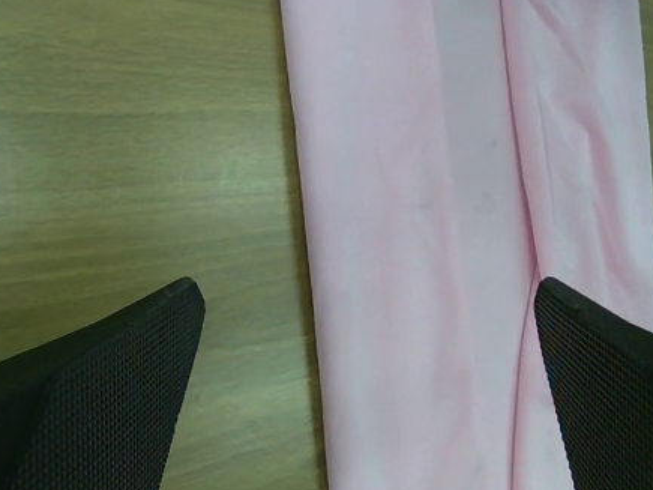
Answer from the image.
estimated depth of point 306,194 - 0.251 metres
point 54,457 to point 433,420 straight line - 0.218 metres
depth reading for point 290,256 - 0.248 metres
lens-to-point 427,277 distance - 0.281 metres
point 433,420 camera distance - 0.282 metres
